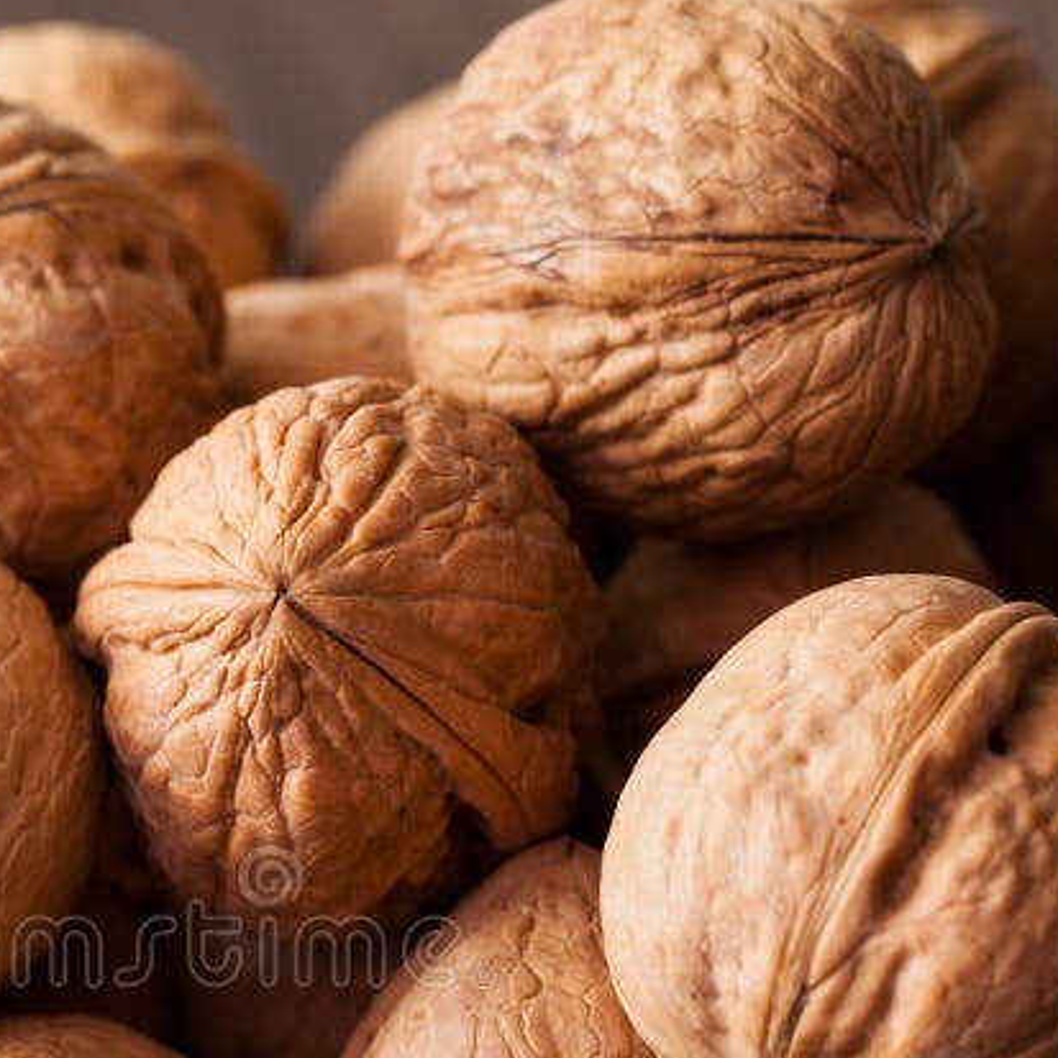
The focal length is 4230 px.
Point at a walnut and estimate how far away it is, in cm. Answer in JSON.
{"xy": [703, 257], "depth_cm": 26.6}
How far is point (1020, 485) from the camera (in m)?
0.305
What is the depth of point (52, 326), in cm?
27.2
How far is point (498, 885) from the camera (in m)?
0.267
